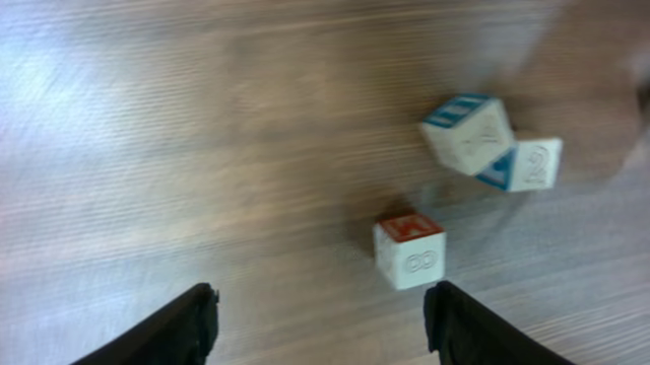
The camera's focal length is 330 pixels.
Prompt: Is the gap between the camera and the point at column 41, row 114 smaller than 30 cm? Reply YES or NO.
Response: YES

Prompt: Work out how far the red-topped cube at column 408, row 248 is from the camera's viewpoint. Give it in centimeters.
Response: Depth: 17.9 cm.

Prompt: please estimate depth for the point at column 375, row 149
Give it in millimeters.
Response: Looks like 185 mm.

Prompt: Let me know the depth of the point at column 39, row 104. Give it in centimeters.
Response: 14.0 cm or so.

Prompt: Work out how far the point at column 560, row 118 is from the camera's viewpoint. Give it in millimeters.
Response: That's 210 mm.

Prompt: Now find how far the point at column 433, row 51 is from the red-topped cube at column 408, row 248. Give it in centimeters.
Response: Roughly 10.7 cm in a straight line.

